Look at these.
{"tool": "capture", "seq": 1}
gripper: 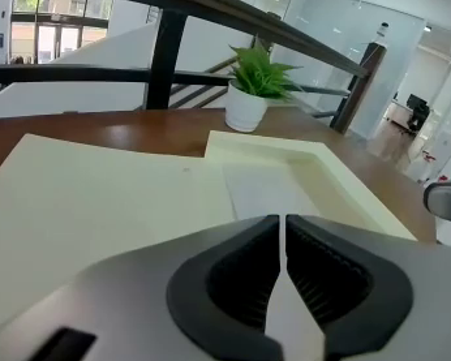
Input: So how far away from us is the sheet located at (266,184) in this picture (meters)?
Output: 0.329
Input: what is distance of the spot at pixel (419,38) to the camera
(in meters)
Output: 1.579
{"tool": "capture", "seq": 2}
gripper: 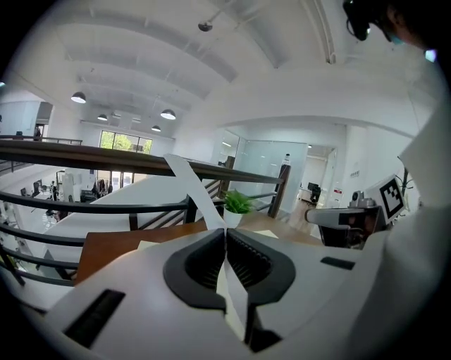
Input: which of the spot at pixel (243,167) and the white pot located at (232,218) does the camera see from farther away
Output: spot at pixel (243,167)
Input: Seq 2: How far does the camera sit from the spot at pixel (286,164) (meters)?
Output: 1.646
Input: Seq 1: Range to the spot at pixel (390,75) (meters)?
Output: 2.185
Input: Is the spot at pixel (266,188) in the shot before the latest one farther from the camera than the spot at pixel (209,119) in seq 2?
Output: nope
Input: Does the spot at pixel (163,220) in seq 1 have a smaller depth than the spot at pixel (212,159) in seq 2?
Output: yep
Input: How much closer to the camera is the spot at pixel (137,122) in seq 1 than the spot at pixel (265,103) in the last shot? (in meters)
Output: 1.549
